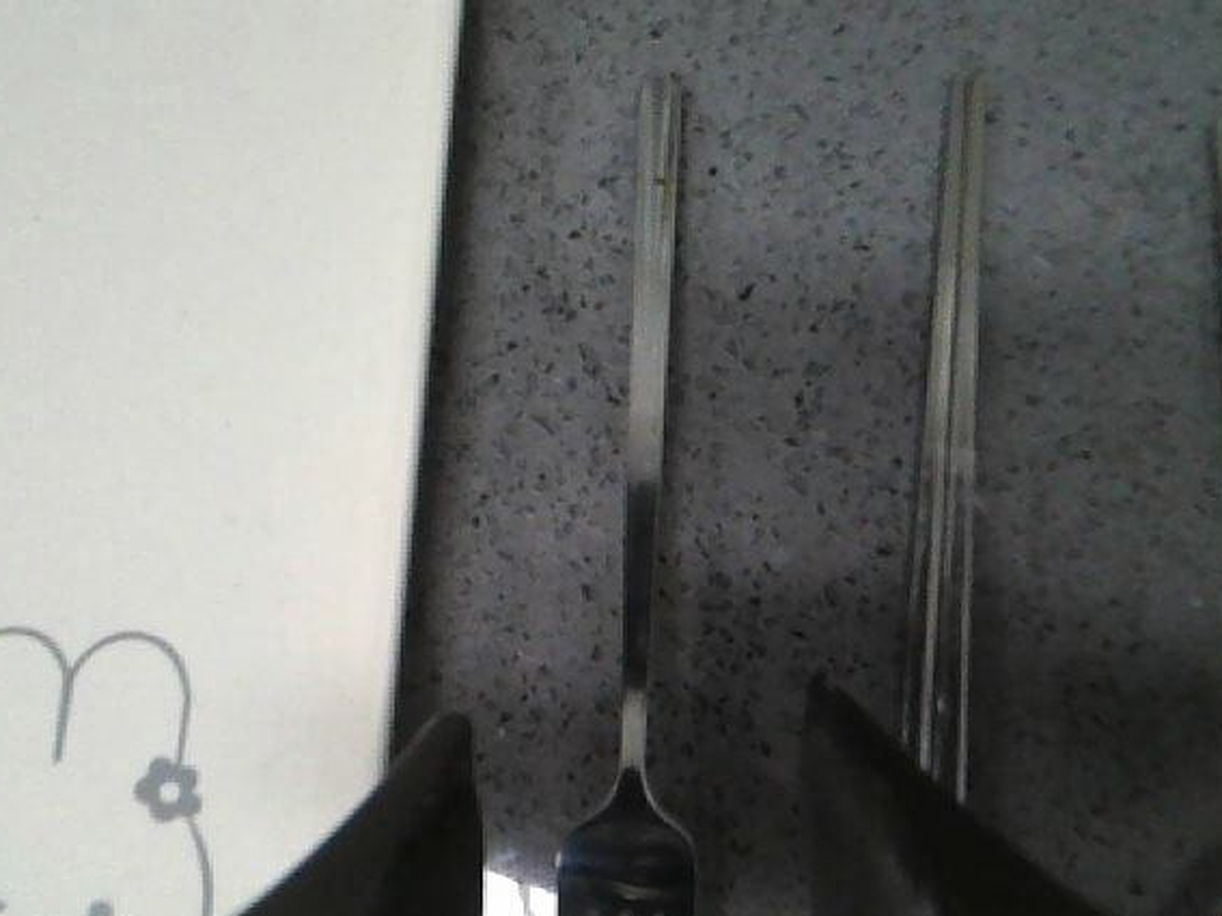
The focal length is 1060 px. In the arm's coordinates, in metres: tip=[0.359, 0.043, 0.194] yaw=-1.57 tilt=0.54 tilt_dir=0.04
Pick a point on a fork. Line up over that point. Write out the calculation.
Fork: pixel (626, 863)
Spot straight below the gripper: (658, 744)
Error right in the picture ~ -0.006 m
Error up in the picture ~ -0.018 m
Picture right, in the arm's axes = (cos(yaw), sin(yaw)) = (cos(-1.57), sin(-1.57)) = (0.001, -1.000)
Picture up, in the arm's axes = (-sin(yaw), cos(yaw)) = (1.000, 0.001)
Move = error right * picture right + error up * picture up = -0.006 * (0.001, -1.000) + (-0.018) * (1.000, 0.001) = (-0.018, 0.006) m
Goal = tip + move = (0.359, 0.043) + (-0.018, 0.006) = (0.341, 0.049) m
Distance to move = sqrt((-0.018)**2 + 0.006**2) = 0.019 m
Lined up to begin with (within 0.02 m)? 0.019 < 0.02, so yes
